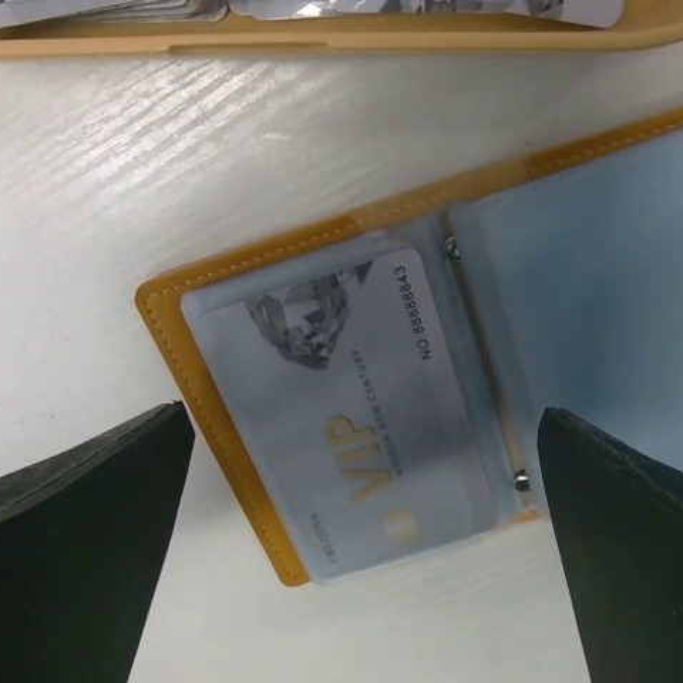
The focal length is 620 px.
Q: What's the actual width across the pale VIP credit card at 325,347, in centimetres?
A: about 5.8 cm
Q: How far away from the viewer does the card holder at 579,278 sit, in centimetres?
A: about 14.4 cm
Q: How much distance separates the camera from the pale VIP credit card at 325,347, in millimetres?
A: about 151 mm
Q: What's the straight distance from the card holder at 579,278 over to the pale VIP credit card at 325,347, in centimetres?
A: about 6.3 cm
